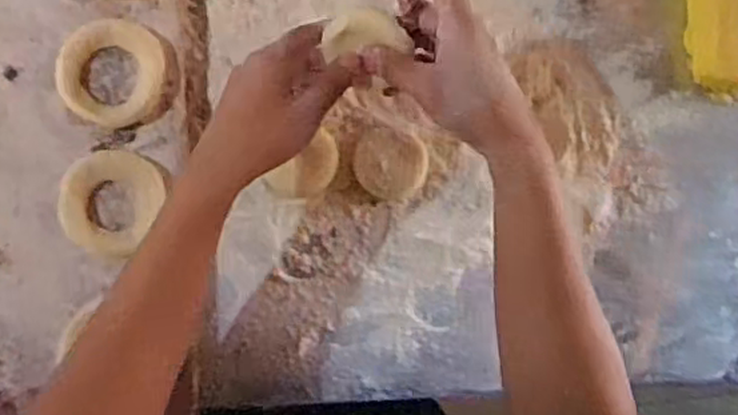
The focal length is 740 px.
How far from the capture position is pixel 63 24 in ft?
1.898

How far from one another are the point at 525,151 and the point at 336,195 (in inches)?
7.55

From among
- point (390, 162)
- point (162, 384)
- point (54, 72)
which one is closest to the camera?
point (162, 384)

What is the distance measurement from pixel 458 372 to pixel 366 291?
10.4cm

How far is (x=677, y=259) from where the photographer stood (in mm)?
669

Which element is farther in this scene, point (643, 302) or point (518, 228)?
point (643, 302)

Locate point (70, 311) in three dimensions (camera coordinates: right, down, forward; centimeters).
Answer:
(-22.5, 7.8, 55.9)

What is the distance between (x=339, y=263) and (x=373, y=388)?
0.108 metres

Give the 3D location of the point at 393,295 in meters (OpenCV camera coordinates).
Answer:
(0.020, 0.074, 0.627)

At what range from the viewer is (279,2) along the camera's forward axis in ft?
2.063

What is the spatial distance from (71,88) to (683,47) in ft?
1.771

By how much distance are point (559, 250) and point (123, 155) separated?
33.7cm

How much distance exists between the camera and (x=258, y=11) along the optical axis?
62.7 cm

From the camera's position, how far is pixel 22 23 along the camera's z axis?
0.575m

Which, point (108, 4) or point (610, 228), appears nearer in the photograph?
point (108, 4)

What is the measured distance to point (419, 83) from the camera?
507mm

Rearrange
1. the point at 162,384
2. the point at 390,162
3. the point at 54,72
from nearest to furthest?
the point at 162,384, the point at 54,72, the point at 390,162

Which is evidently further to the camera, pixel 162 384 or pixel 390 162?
pixel 390 162

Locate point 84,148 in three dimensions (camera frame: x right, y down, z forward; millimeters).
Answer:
(-221, -46, 577)

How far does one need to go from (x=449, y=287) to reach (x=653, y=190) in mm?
208

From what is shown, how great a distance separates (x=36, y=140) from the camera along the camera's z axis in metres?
0.572

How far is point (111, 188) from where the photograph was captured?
0.575 m

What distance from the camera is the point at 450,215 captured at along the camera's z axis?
64.3 centimetres
